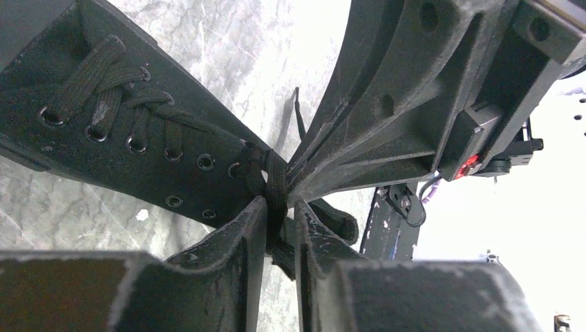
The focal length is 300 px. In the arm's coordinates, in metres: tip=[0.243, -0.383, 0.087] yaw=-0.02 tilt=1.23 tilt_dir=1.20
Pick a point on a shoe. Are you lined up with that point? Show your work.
Shoe: at (138, 162)
Where the gripper would land if lowered straight down: (202, 208)
Gap right in the picture: about -0.056 m
Gap up in the picture: about 0.017 m
Picture right, in the arm's axes = (cos(yaw), sin(yaw)) = (cos(-0.02), sin(-0.02)) = (1.000, -0.020)
Picture up, in the arm's axes = (-sin(yaw), cos(yaw)) = (0.020, 1.000)
Move = gap right * picture right + gap up * picture up = -0.056 * (1.000, -0.020) + 0.017 * (0.020, 1.000) = (-0.056, 0.018) m
Target = tip + move = (0.243, -0.383) + (-0.056, 0.018) = (0.187, -0.365) m
Length of the move = sqrt((-0.056)^2 + 0.018^2) = 0.059 m
Lined up (within 0.02 m)? 0.059 >= 0.02, so no
